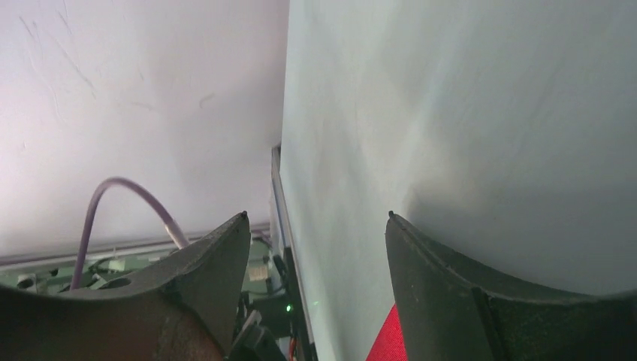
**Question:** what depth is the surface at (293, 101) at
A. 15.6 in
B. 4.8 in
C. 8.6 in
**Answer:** A.

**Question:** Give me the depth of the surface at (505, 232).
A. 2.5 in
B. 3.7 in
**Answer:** B.

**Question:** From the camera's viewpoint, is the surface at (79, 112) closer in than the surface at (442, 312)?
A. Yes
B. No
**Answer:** B.

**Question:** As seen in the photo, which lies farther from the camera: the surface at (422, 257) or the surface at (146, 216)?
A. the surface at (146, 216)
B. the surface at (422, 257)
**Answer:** A.

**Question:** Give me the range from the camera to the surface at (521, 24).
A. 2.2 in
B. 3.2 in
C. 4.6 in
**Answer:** B.

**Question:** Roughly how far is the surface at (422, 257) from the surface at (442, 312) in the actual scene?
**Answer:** 0.7 in

